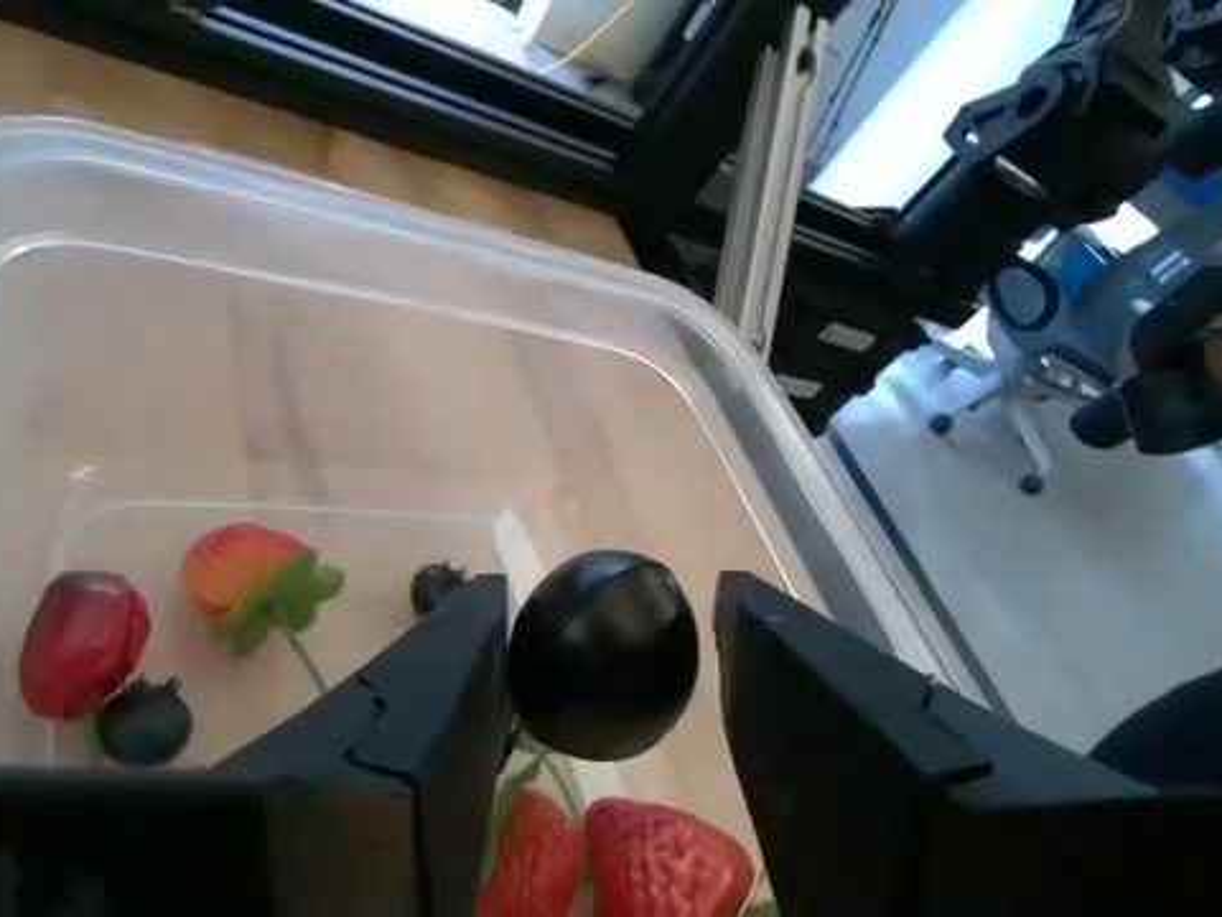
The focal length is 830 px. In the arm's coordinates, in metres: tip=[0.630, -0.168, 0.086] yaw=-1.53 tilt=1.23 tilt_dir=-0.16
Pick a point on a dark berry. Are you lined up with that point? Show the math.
Dark berry: at (604, 655)
Going straight down, the gripper lands at: (373, 835)
Error right in the image ≈ -0.002 m
Error up in the image ≈ -0.010 m (as if seen from straight overhead; perspective puts the point's pixel above the landing spot)
Image right, in the arm's axes = (cos(yaw), sin(yaw)) = (cos(-1.53), sin(-1.53)) = (0.041, -0.999)
Image up, in the arm's axes = (-sin(yaw), cos(yaw)) = (0.999, 0.041)
Move = error right * image right + error up * image up = -0.002 * (0.041, -0.999) + (-0.010) * (0.999, 0.041) = (-0.010, 0.002) m
New position = tip + move = (0.630, -0.168) + (-0.010, 0.002) = (0.620, -0.166) m
Distance to move = sqrt((-0.010)^2 + 0.002^2) = 0.010 m
Lined up (within 0.02 m)? 0.010 < 0.02, so yes
